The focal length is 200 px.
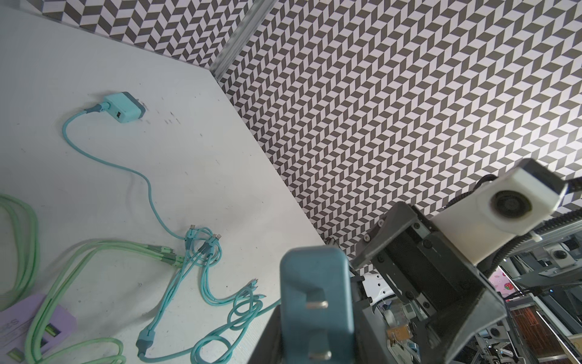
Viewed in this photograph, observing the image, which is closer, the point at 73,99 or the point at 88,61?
the point at 73,99

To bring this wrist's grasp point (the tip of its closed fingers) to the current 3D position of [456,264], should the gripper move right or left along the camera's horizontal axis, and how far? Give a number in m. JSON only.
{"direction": "right", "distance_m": 0.118}

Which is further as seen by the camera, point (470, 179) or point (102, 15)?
point (470, 179)

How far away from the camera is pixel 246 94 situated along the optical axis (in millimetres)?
751

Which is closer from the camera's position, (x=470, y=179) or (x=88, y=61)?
(x=88, y=61)

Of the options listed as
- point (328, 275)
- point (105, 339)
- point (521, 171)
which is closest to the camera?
point (328, 275)

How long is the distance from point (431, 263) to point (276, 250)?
1.376 feet

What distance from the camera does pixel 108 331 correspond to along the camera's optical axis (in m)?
0.24

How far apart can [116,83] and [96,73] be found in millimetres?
27

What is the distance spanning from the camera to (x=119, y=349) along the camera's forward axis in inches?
9.57

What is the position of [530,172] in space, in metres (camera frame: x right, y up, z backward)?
(0.144, 0.018, -0.135)

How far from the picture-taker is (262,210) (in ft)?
1.88

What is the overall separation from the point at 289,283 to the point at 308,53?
0.75 meters

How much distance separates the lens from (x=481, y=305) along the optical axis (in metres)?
0.14

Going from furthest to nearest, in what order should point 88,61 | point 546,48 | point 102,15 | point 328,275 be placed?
point 546,48
point 102,15
point 88,61
point 328,275

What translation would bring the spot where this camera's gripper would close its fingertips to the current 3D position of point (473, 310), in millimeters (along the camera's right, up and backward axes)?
(110, -20, -46)

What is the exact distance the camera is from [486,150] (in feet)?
1.97

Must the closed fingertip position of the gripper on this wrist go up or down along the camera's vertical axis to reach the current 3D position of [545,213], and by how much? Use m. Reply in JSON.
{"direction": "up", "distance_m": 0.044}

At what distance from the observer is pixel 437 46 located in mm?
558

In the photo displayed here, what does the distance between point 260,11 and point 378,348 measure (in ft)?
2.79

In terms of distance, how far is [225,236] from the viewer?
434mm

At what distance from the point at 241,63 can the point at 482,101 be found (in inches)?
30.21

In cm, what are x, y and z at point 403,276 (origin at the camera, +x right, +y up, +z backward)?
(8.4, -6.7, -19.3)

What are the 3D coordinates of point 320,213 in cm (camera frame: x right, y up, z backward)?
(2.8, -5.2, -82.5)

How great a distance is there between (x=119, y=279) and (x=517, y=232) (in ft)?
1.41

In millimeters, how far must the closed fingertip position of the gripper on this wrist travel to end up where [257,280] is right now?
387

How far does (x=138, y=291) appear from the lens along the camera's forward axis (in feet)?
0.92
